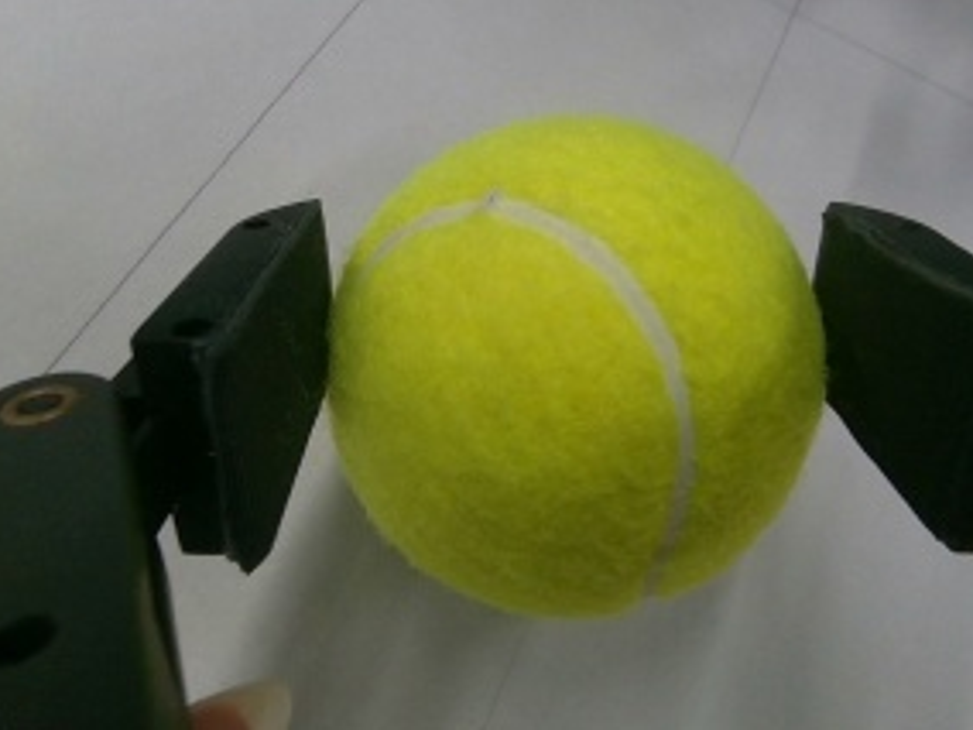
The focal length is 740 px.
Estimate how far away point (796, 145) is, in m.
0.175
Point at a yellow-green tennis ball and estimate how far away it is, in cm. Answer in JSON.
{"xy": [577, 323], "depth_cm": 8.2}
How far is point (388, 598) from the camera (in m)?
0.119
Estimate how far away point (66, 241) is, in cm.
13.3
